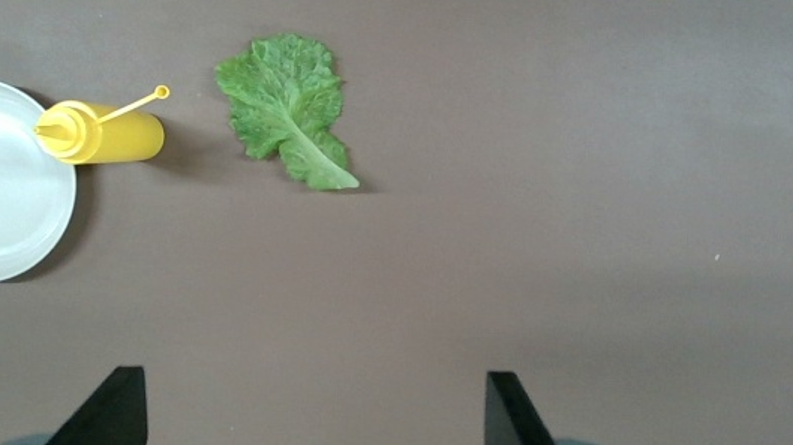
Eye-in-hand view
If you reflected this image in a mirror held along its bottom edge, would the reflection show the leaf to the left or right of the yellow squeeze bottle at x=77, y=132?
right

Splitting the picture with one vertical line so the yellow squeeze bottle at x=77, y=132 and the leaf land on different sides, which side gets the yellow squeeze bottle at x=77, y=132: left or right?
left

